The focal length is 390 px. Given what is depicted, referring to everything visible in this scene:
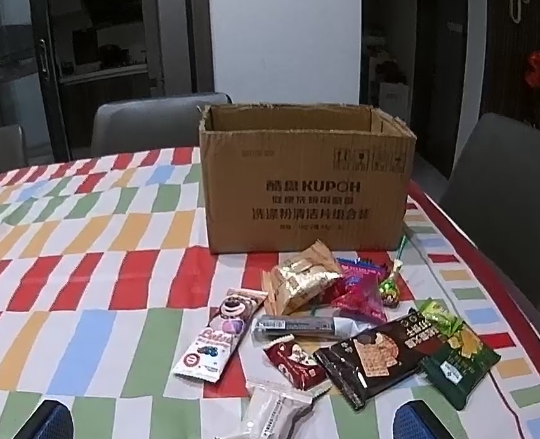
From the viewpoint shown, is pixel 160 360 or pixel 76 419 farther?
pixel 160 360

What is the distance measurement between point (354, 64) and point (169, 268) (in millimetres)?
1382

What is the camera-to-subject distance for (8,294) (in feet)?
1.261

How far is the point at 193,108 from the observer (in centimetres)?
96.1

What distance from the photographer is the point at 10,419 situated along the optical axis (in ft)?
0.771

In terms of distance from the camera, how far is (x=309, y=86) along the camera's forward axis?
155.9cm

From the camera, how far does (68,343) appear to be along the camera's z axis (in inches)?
12.60

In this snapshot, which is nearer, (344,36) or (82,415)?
(82,415)

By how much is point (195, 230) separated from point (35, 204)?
348 millimetres

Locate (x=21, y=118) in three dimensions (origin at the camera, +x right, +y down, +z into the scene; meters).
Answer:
(-1.189, -0.555, 1.606)

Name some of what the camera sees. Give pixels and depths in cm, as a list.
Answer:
- white wrapped cake (270, 420): 22.9 cm
- dark biscuit pack (377, 356): 29.5 cm
- green chip bag (460, 356): 29.0 cm
- white-and-purple packet (222, 337): 32.0 cm
- gold pouch (301, 280): 35.8 cm
- open cardboard box (304, 179): 41.7 cm

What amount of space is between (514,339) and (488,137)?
2.255ft

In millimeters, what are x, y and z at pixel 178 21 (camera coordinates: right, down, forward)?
(-364, -876, 1507)

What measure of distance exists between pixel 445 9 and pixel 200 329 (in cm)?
341.4

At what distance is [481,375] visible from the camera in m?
0.284

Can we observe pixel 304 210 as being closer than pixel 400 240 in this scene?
Yes

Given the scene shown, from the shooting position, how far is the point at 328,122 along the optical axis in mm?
534

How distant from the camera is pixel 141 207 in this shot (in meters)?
0.583
